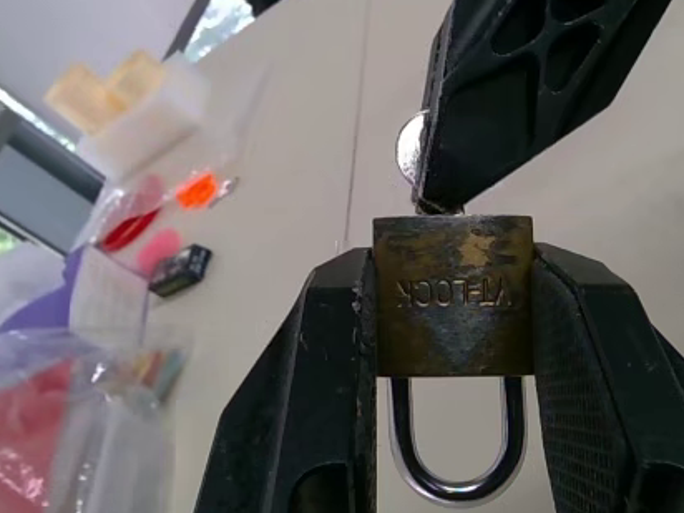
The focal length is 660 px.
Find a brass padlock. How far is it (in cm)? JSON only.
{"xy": [452, 273], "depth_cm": 9.6}
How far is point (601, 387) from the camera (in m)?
0.065
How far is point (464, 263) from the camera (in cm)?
9.6
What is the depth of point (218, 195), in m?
0.529
